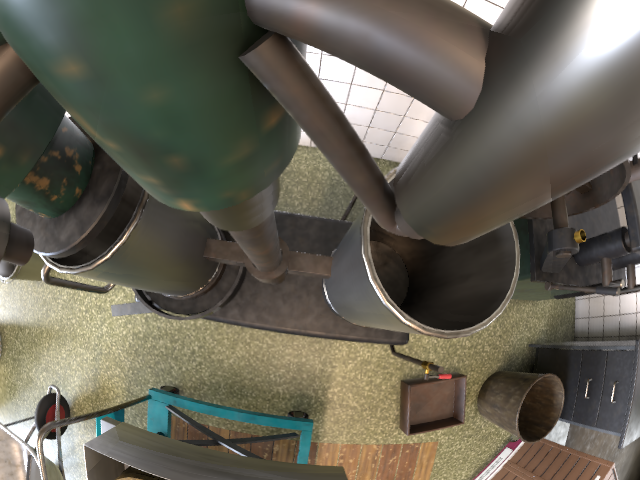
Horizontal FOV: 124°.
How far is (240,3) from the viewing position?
0.265 ft

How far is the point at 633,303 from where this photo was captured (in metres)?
1.127

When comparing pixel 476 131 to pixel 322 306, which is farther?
pixel 322 306

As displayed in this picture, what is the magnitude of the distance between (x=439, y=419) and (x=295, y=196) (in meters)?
1.574

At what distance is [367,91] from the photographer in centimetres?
123.8

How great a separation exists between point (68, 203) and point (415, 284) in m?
1.036

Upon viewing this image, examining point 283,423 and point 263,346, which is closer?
point 283,423

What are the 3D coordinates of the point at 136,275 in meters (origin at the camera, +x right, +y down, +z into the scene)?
(-0.413, 0.080, 0.577)

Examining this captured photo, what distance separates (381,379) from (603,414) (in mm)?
1282

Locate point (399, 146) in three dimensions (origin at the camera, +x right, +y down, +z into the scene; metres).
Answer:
(0.465, -0.547, 1.634)

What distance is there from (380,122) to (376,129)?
0.067m

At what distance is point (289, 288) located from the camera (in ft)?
4.140

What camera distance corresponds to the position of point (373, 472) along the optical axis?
4.351 ft

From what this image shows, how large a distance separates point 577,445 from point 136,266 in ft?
10.543

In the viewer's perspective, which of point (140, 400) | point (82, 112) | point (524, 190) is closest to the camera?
point (524, 190)

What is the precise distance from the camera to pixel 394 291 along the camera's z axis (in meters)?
1.066

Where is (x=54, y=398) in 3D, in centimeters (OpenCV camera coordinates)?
(-158.0, 94.3, 107.3)

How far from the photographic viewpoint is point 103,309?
4.639ft

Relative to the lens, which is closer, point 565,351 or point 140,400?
point 140,400

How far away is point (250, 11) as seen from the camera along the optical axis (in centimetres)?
8.5

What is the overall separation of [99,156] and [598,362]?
207.2 cm

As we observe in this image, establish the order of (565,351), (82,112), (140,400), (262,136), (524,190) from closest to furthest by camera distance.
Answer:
(524,190), (82,112), (262,136), (140,400), (565,351)

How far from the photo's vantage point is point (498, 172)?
0.080 m
